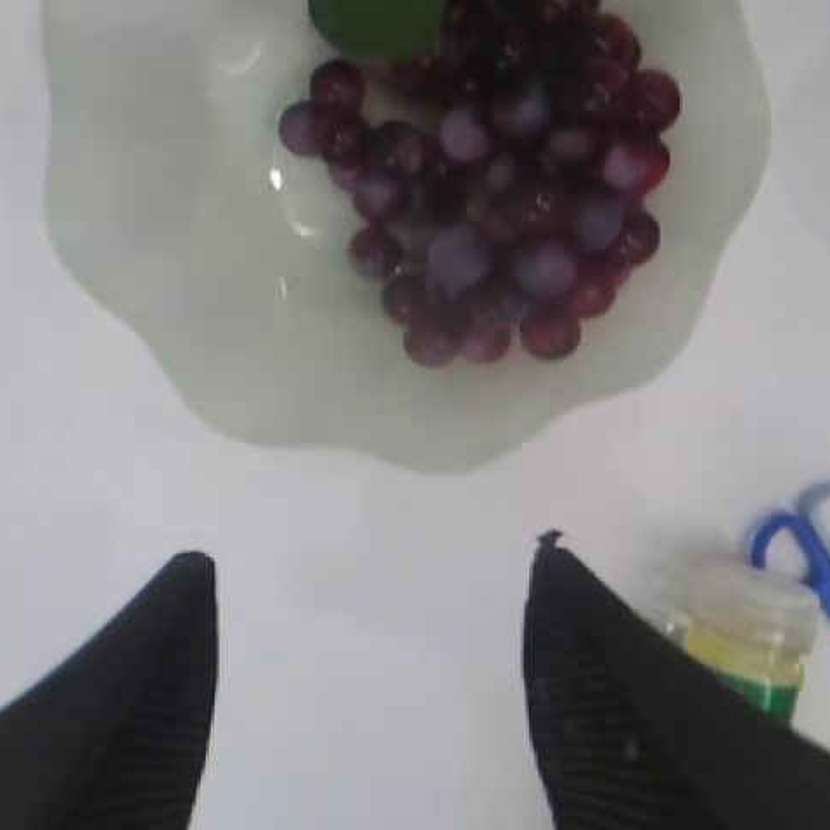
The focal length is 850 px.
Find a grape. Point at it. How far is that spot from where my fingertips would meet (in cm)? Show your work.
Where the fingertips would meet: at (373, 611), depth ≈ 12.0 cm
Grape: at (334, 82), depth ≈ 27.9 cm
Forward = object depth - fingertip depth = 27.9 - 12.0 = 15.9 cm
Right of the fingertips ≈ -1.0 cm
Down from the fingertips ≈ -13.2 cm
Straight-line distance = sqrt(forward^2 + right^2 + down^2) = sqrt(15.9^2 + (-1.0)^2 + (-13.2)^2) = 20.7 cm
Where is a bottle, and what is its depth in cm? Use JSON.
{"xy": [754, 618], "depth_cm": 29.2}
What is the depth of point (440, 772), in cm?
34.4
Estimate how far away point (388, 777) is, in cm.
34.4
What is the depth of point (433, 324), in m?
0.276
